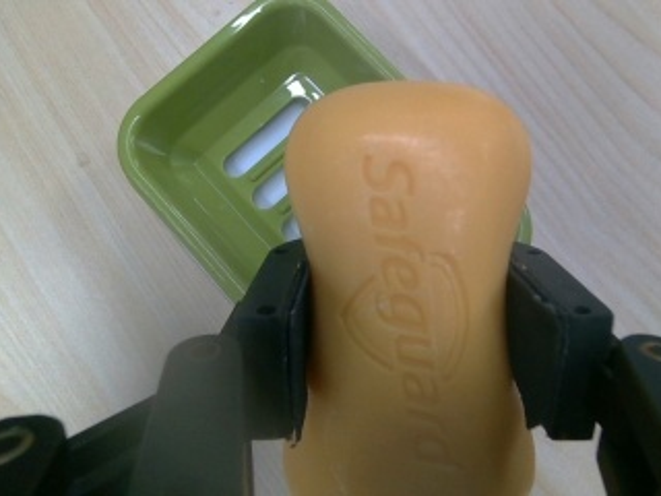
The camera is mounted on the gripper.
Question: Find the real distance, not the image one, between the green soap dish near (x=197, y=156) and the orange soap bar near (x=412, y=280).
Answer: 5.1 inches.

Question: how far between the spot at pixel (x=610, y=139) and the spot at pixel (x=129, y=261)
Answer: 8.0 inches.

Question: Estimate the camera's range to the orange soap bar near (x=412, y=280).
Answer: 3.0 inches.

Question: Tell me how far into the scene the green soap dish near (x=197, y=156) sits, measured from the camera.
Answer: 7.0 inches.

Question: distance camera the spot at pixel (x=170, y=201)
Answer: 6.0 inches.

